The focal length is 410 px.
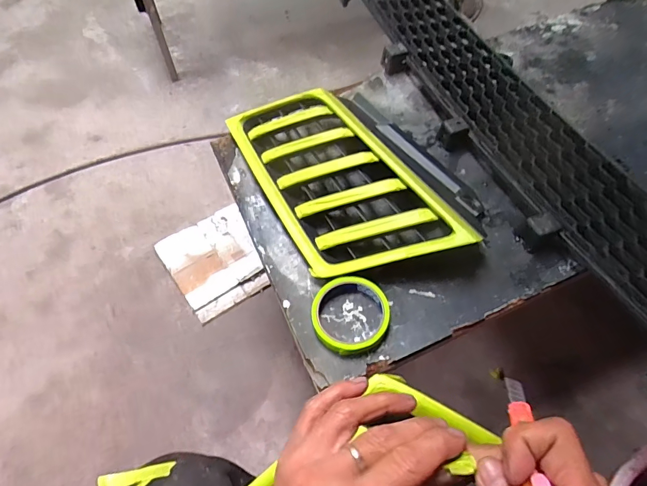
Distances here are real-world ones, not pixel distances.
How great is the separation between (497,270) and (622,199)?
0.696 feet

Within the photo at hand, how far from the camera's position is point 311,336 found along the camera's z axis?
49.3cm

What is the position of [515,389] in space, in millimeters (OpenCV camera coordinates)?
(124, 94, 264)

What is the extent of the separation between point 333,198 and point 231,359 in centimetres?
47.1

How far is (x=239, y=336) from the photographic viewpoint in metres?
0.893

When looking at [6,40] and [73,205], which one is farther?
[6,40]

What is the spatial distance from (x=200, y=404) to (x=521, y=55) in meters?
0.905

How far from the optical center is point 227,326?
0.908m

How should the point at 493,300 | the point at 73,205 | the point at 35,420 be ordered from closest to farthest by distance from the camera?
the point at 493,300, the point at 35,420, the point at 73,205

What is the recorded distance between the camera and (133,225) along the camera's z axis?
107.5cm

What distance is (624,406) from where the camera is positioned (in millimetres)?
726

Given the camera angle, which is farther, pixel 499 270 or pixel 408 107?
pixel 408 107

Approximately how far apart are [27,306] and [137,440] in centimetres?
43.6

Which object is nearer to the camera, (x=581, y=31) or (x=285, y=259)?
(x=285, y=259)

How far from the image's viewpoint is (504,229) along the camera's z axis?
1.850 ft

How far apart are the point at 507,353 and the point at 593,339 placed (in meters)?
0.146

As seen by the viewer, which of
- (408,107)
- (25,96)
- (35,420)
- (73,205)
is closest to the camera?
(408,107)

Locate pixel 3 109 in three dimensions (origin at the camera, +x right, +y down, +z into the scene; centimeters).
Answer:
(-104.8, -43.6, 134.6)

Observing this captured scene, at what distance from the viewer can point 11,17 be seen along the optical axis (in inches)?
67.50

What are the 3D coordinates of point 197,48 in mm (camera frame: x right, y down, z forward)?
(-472, -725, 1532)

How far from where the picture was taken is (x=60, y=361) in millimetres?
870

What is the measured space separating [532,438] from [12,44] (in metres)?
2.103

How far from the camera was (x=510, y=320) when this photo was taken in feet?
2.524
